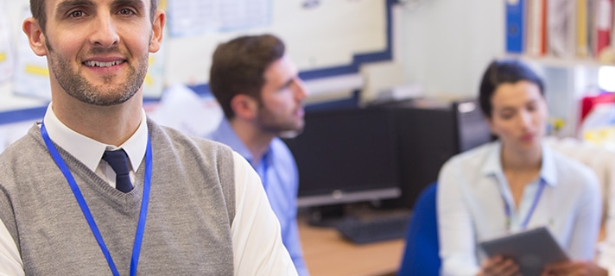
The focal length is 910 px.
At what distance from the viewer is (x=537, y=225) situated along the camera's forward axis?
9.01 ft

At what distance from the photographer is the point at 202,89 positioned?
356 cm

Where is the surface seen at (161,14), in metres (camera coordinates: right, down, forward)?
(-0.24, -0.20, 1.49)

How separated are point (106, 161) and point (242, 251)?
0.83ft

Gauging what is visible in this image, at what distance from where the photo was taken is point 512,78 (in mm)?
2818

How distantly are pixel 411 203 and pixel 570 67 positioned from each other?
34.4 inches

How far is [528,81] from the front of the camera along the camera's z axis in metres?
2.81

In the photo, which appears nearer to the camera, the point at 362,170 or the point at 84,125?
the point at 84,125

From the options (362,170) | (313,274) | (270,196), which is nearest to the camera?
(270,196)

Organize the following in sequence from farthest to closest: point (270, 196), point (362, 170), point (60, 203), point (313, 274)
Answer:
point (362, 170), point (313, 274), point (270, 196), point (60, 203)

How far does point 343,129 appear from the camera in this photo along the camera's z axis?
146 inches

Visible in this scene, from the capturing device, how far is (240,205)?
1.46 metres

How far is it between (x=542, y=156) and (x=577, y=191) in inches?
6.0

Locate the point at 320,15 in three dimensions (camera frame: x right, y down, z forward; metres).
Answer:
(0.05, -0.52, 3.90)

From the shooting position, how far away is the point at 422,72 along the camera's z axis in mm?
4269

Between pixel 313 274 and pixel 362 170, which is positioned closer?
pixel 313 274

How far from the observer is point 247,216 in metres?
1.46

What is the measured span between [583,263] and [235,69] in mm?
1132

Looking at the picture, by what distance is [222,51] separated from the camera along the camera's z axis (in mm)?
2687

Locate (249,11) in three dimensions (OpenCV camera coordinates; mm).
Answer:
(-234, -510, 3686)

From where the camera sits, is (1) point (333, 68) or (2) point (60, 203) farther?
(1) point (333, 68)

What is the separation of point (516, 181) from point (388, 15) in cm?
153

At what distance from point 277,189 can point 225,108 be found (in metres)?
0.30
